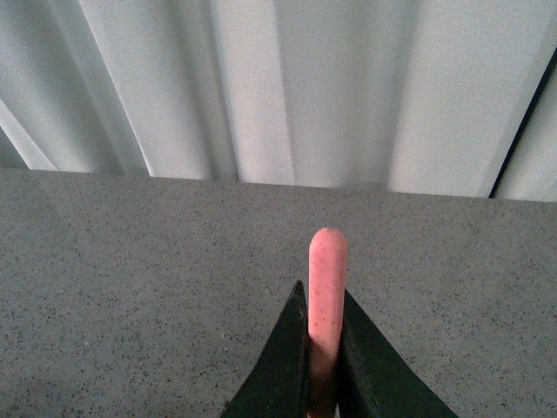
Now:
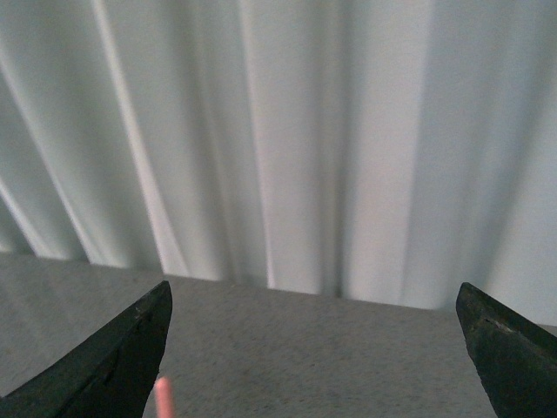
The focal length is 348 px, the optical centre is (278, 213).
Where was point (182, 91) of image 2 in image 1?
out of view
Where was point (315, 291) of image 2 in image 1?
[200, 177]
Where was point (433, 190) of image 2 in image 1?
[307, 20]
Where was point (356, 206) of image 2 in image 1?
[223, 58]
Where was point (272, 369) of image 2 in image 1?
[126, 260]
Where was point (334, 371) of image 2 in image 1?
[197, 259]
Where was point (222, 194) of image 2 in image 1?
[70, 57]
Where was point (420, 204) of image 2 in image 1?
[293, 43]
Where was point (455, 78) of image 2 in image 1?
out of view
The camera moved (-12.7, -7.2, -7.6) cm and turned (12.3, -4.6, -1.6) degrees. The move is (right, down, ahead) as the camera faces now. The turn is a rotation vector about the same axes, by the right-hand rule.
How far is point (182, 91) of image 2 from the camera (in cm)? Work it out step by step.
Match in image 1: out of view, so can't triangulate
Depth by eye ≈ 42.8 cm
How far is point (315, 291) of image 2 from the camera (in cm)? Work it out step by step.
Match in image 1: (200, 177)
Lens distortion: small
With the camera's turn undone = (200, 177) rotated by (-12.3, 4.6, 1.6) degrees = (229, 250)
Shift in x = 229 - 315 = -86 px
Pixels from centre = 229 - 278 = -49 px
Depth = (focal length × move right - pixels from centre × move ahead) / shift = (348 × (-12.7) - (-49) × (-7.6)) / (-86) = (-4419.6 - 372.4) / (-86) = -4792 / (-86) = 55.7 cm
